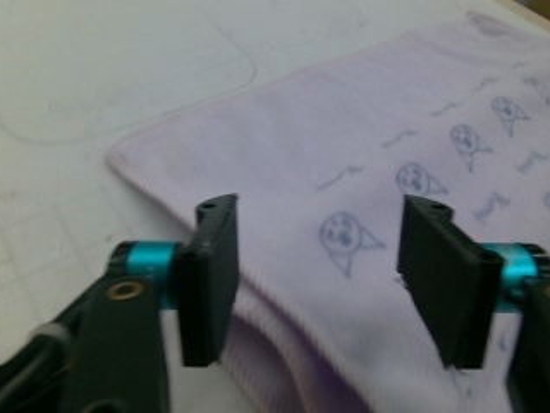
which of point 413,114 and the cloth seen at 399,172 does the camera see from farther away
The farther one is point 413,114.
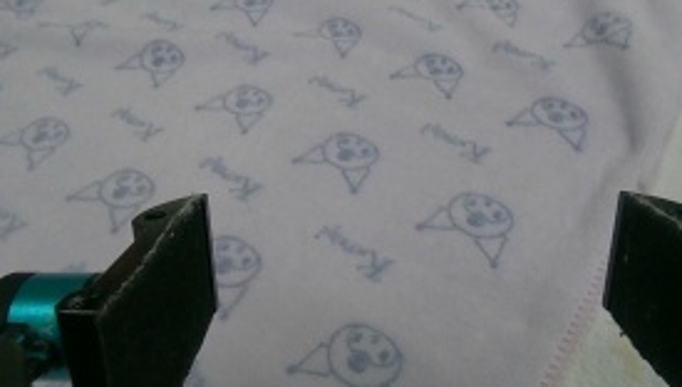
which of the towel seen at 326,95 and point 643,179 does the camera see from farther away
The farther one is the towel seen at 326,95.
